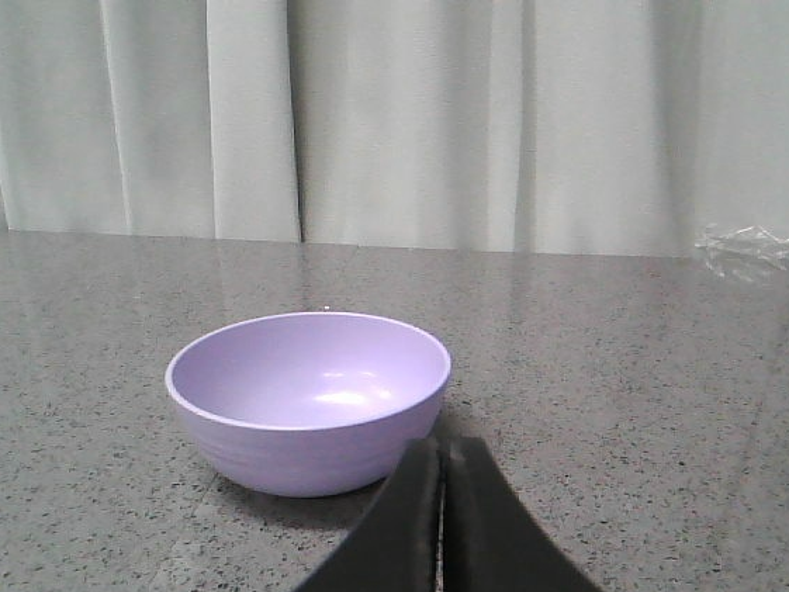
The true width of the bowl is 11 cm.
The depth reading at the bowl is 38 cm.
